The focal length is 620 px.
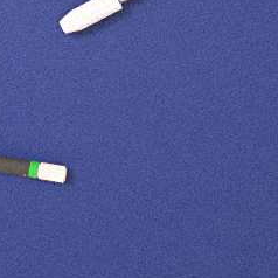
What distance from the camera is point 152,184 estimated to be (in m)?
0.321

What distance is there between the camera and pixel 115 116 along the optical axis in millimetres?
306

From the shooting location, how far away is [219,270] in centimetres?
34.2

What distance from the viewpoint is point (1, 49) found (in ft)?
0.955

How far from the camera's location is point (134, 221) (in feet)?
1.079

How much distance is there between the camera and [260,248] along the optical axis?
0.337 meters

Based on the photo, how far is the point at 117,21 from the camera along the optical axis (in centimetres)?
28.7
